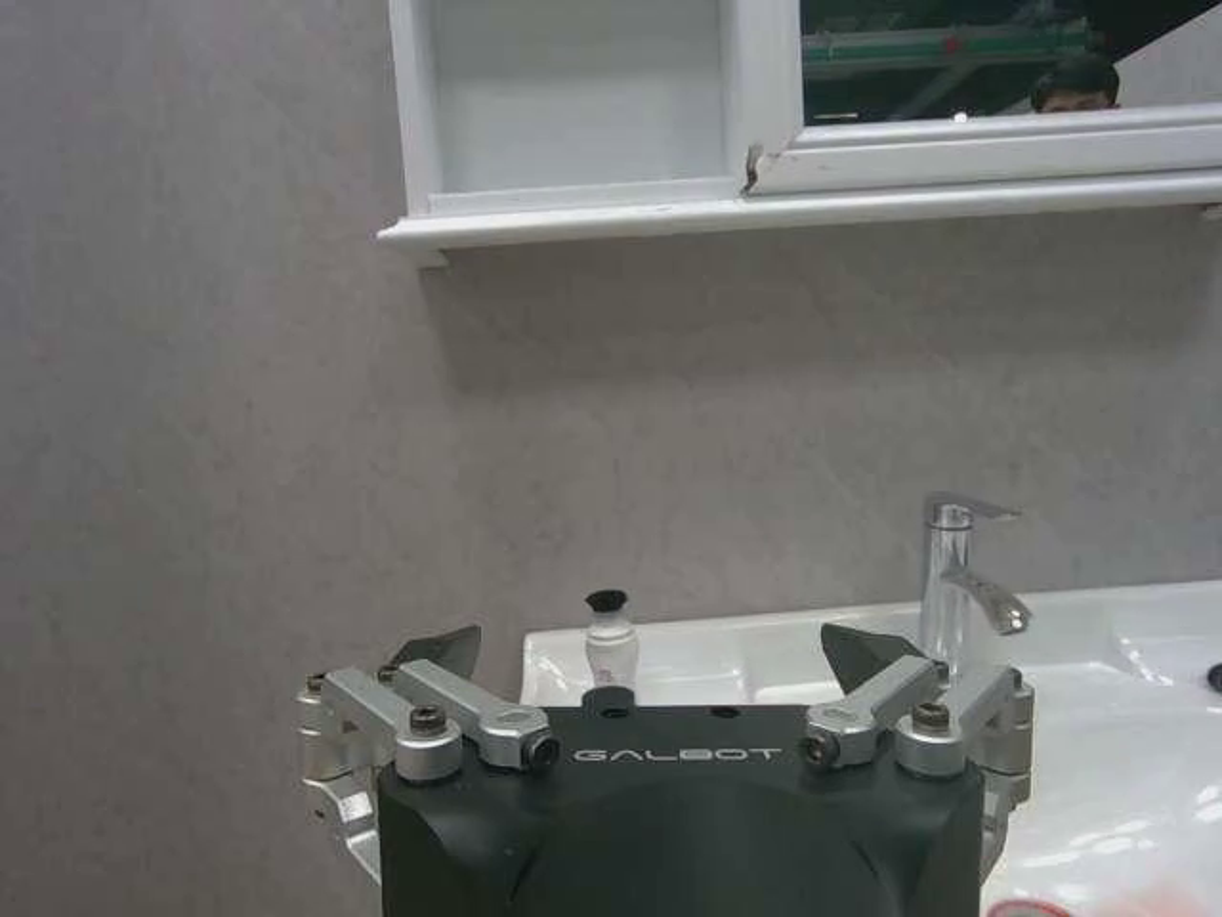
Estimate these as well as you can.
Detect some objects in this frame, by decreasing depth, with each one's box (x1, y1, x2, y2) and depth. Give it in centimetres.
- white mirror cabinet: [380, 0, 1222, 266]; 70.0 cm
- chrome faucet: [918, 493, 1031, 680]; 67.3 cm
- white sink: [523, 581, 1222, 917]; 63.5 cm
- clear bottle with black cap: [586, 590, 640, 690]; 58.7 cm

